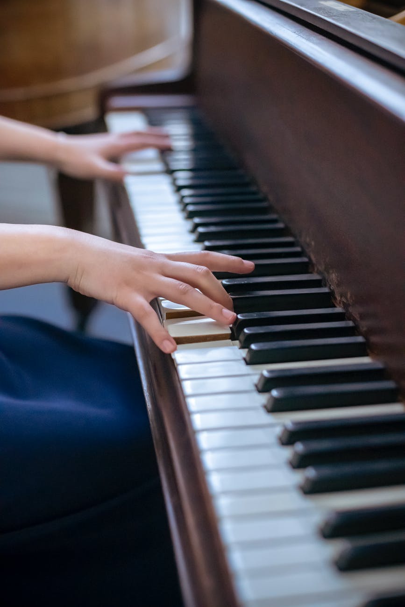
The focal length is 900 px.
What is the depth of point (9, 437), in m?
0.681
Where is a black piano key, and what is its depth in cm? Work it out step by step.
Pixel: (331, 394)
Edges: (267, 400), (397, 390)
Size in pixels = sqrt((397 - 267)^2 + (400 - 390)^2) = 130 px
Actual size ≈ 8.6 cm
Distance = focal length * actual size / size in pixels = 900 * 8.6 / 130 = 59.5 cm
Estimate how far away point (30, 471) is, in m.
0.686
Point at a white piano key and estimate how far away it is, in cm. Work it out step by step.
Pixel: (255, 370)
Edges: (182, 370), (368, 360)
Size in pixels = sqrt((368 - 182)^2 + (370 - 360)^2) = 186 px
Actual size ≈ 12.9 cm
Distance = focal length * actual size / size in pixels = 900 * 12.9 / 186 = 62.4 cm
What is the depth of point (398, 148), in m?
0.606
